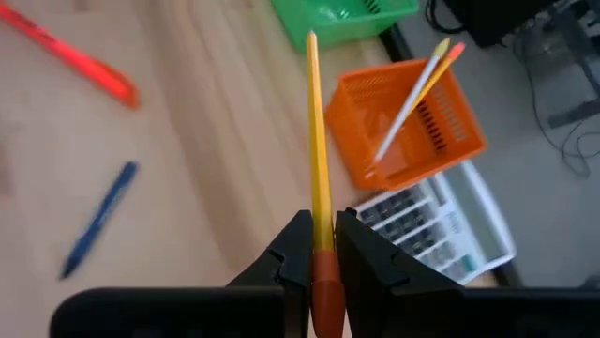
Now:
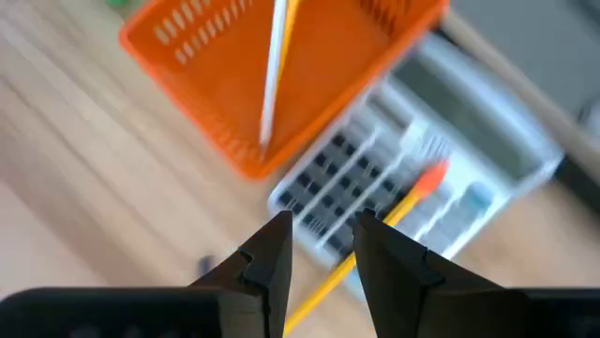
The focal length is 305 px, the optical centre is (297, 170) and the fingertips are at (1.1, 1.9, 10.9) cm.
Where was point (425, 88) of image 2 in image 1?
[457, 188]
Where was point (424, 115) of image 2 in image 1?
[454, 202]
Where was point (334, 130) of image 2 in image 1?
[406, 187]
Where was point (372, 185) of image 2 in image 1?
[416, 229]
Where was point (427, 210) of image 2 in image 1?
[441, 260]
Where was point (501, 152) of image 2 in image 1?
[486, 240]
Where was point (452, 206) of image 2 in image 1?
[454, 263]
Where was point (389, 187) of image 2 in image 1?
[425, 235]
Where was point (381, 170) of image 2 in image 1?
[424, 222]
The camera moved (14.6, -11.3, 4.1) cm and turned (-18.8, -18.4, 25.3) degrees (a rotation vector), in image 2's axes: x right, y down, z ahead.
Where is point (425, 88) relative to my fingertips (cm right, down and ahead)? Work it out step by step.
Same point in image 1: (457, 188)
Lens distortion: small
With the camera's turn undone = (457, 188) rotated by (18.8, 18.4, -25.3) degrees = (597, -48)
Parallax in x = 597 - 425 = 172 px
Pixels from centre = 597 - 297 = 300 px
Depth = (focal length * move right - pixels from centre * move ahead) / parallax = (305 * 14.6 - 300 * 4.1) / 172 = (4453 - 1230) / 172 = 3223 / 172 = 18.7 cm
Right of the camera = (x - centre x) * depth / focal length = (425 - 297) * 18.7 / 305 = 7.8 cm
Down from the camera = (y - centre y) * depth / focal length = (88 - 170) * 18.7 / 305 = -5.0 cm
From the fingertips = (right, down, depth) - fingertips = (7.8, -5.0, 18.7) - (1.1, 1.9, 10.9) = (6.7, -6.9, 7.8) cm
Would closing now pinch that exact spot? no
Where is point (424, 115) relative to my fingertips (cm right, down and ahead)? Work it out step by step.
Same point in image 1: (454, 202)
Lens distortion: small
With the camera's turn undone = (454, 202) rotated by (18.8, 18.4, -25.3) degrees = (596, -26)
Parallax in x = 596 - 424 = 172 px
Pixels from centre = 596 - 297 = 299 px
Depth = (focal length * move right - pixels from centre * move ahead) / parallax = (305 * 14.6 - 299 * 4.1) / 172 = (4453 - 1225.9) / 172 = 3227.1 / 172 = 18.8 cm
Right of the camera = (x - centre x) * depth / focal length = (424 - 297) * 18.8 / 305 = 7.8 cm
Down from the camera = (y - centre y) * depth / focal length = (115 - 170) * 18.8 / 305 = -3.4 cm
From the fingertips = (right, down, depth) - fingertips = (7.8, -3.4, 18.8) - (1.1, 1.9, 10.9) = (6.7, -5.3, 7.9) cm
Would closing now pinch that exact spot? no
